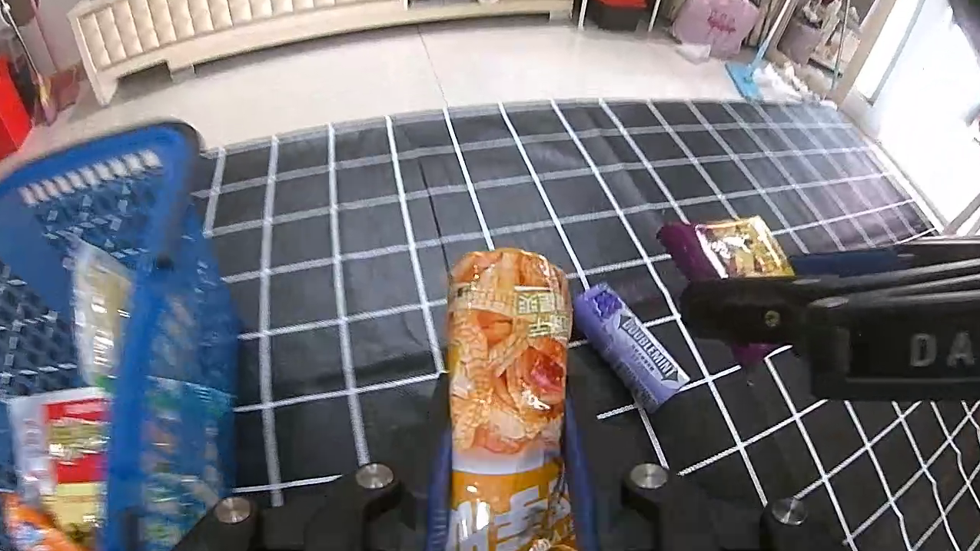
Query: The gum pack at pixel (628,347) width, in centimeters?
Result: 2.9 centimeters
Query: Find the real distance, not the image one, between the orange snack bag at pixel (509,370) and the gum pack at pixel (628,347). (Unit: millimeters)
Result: 167 millimeters
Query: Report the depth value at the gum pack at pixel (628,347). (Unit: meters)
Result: 0.254 meters
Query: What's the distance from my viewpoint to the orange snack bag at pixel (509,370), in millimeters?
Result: 103 millimeters
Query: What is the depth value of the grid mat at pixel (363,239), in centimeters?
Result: 31.0 centimeters
